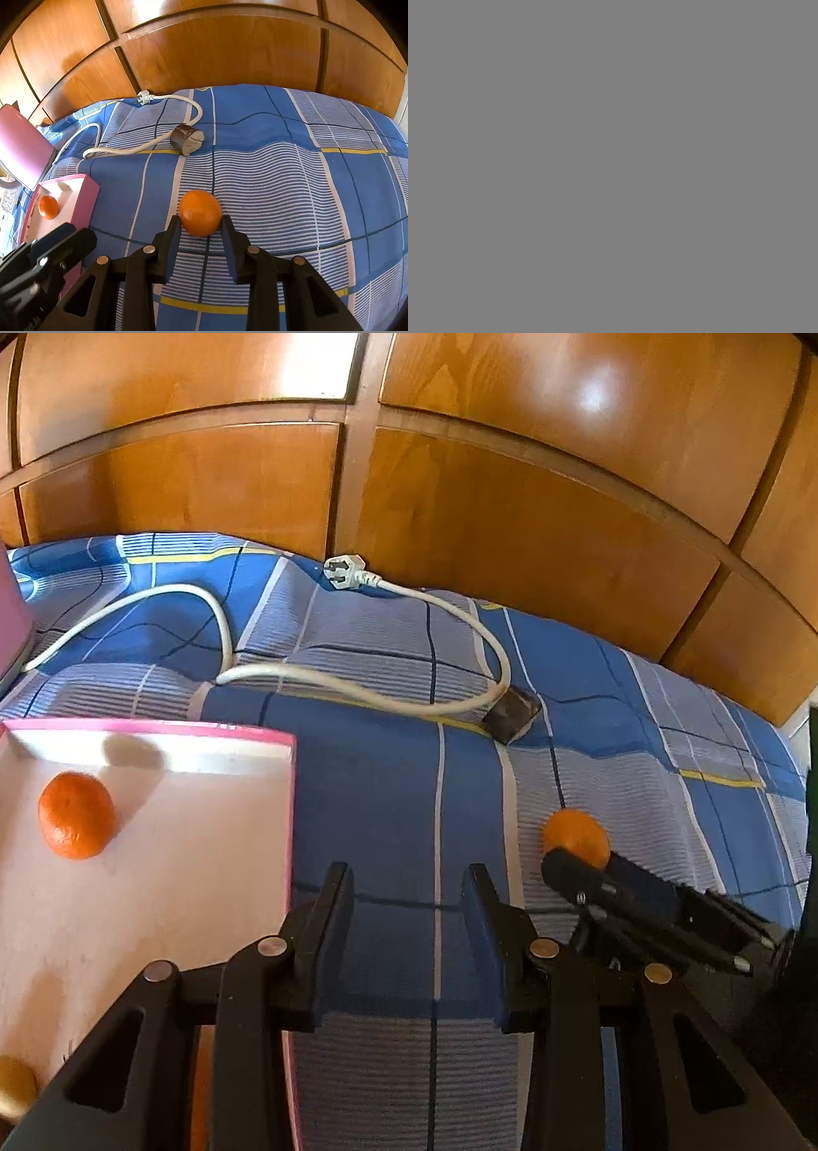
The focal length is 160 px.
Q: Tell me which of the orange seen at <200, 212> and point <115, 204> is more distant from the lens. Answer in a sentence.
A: Between the orange seen at <200, 212> and point <115, 204>, the object deeper in the scene is point <115, 204>.
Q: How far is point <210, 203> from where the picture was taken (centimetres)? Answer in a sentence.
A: The camera is separated from point <210, 203> by 11.3 centimetres.
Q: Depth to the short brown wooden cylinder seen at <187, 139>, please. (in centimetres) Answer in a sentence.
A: The z-distance from the camera to the short brown wooden cylinder seen at <187, 139> is 15.9 centimetres.
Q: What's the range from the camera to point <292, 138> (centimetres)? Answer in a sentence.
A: The distance from the camera to point <292, 138> comes out to 14.8 centimetres.
